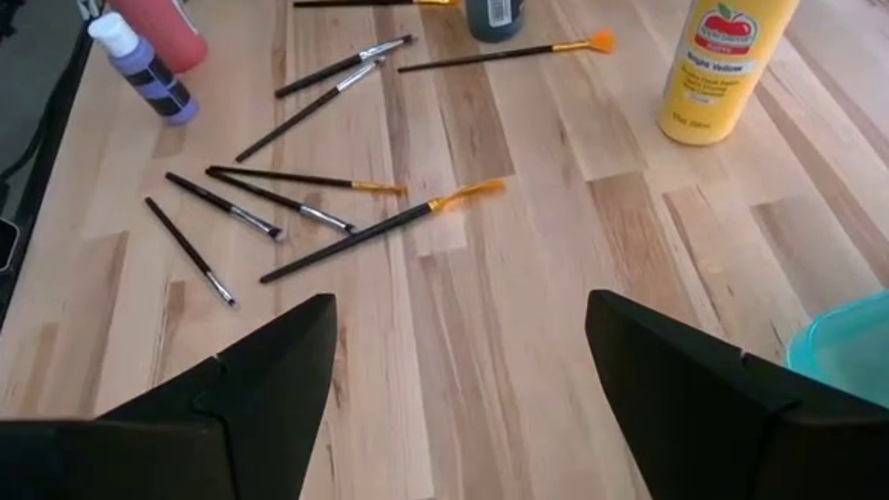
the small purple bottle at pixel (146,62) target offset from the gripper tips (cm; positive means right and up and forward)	(-23.5, +3.8, +32.2)
